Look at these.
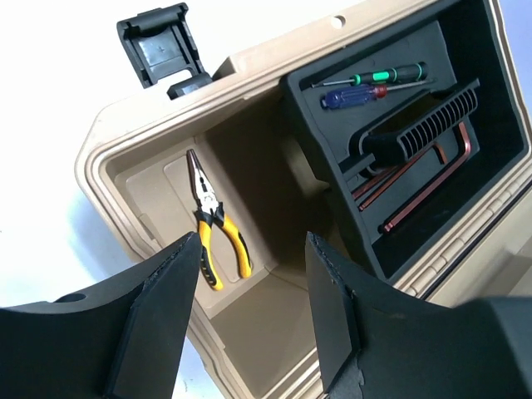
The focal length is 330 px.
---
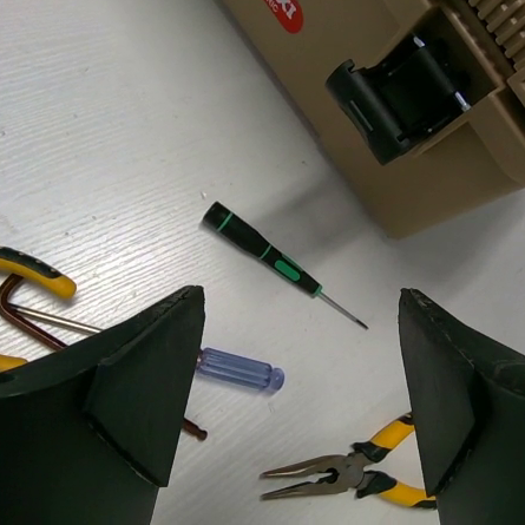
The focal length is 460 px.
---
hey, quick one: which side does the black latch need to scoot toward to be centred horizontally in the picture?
left
